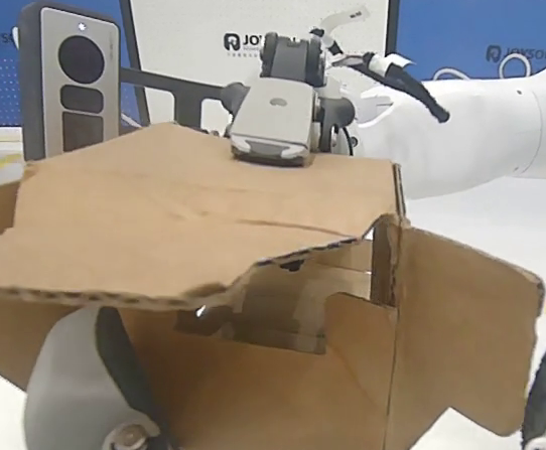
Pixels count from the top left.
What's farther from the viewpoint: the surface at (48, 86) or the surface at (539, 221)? The surface at (539, 221).
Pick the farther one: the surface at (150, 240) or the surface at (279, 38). The surface at (279, 38).
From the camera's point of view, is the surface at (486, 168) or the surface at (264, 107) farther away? The surface at (486, 168).
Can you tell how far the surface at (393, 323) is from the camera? About 106 millimetres.
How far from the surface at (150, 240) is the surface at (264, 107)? About 78 millimetres.
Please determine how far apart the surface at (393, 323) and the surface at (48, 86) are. About 182 millimetres.
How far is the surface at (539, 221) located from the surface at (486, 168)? About 2217 millimetres.
